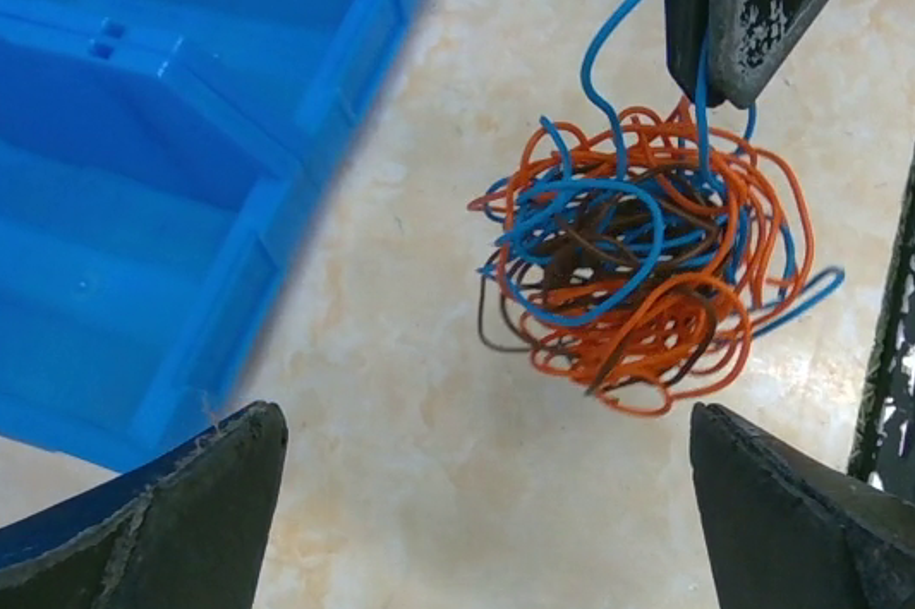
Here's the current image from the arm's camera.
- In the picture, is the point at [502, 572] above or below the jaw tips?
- below
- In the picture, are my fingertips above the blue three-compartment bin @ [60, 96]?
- no
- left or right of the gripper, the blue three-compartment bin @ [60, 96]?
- left
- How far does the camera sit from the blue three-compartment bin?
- 0.332 meters
